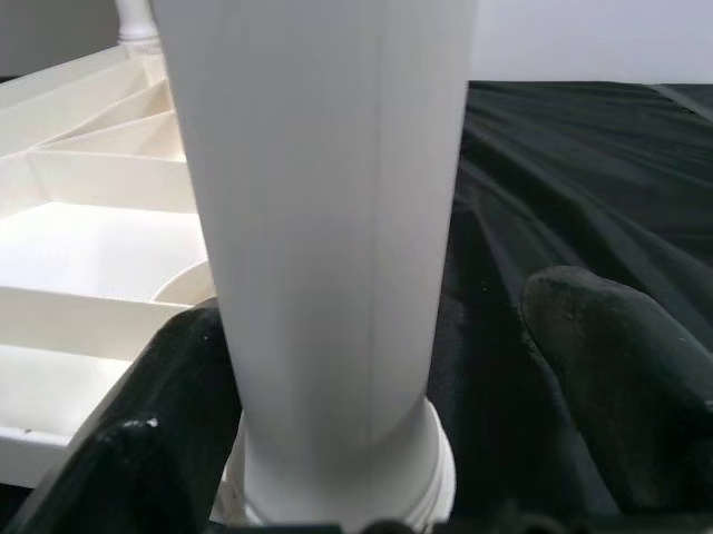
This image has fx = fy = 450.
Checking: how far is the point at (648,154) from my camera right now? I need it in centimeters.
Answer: 43.0 centimeters
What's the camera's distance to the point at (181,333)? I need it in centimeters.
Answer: 7.3 centimeters
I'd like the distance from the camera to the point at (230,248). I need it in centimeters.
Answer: 6.0 centimeters
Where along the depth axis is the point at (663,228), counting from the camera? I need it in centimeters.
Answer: 29.4 centimeters
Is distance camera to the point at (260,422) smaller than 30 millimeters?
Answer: no
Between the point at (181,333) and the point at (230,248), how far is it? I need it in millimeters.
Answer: 22 millimeters
